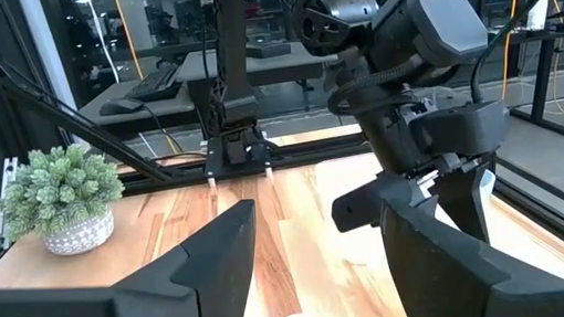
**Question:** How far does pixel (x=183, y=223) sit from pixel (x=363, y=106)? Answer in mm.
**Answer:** Approx. 364 mm.

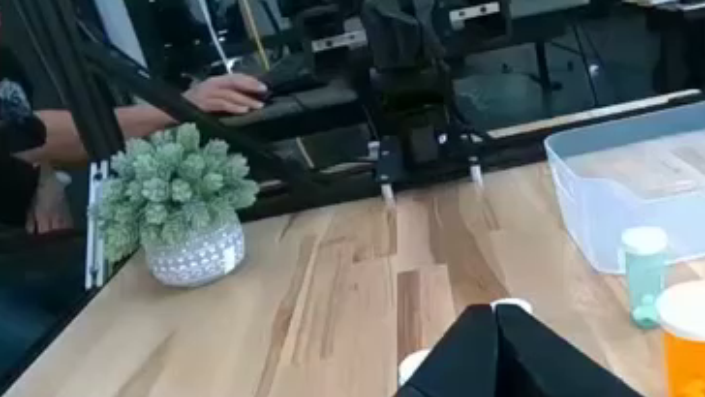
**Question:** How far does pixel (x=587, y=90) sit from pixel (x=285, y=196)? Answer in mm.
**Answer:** Approx. 2957 mm.

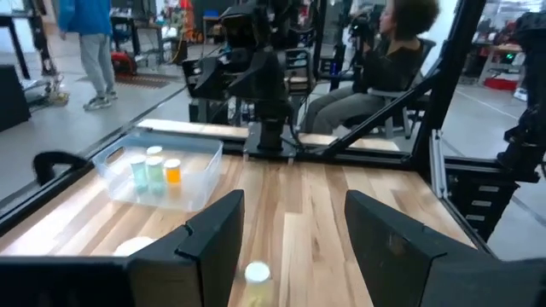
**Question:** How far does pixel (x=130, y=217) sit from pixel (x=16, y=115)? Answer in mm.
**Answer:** Approx. 3246 mm.

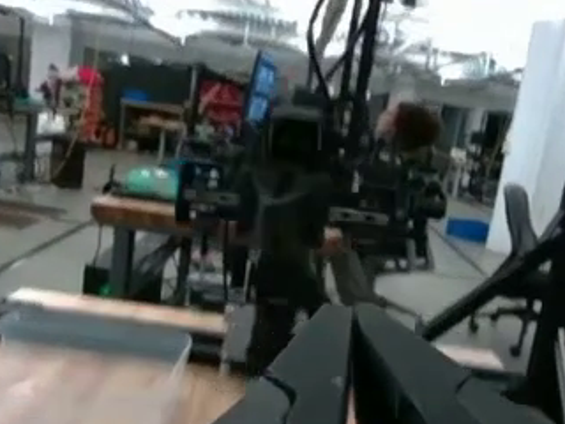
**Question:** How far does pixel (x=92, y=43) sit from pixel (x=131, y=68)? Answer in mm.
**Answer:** Approx. 391 mm.

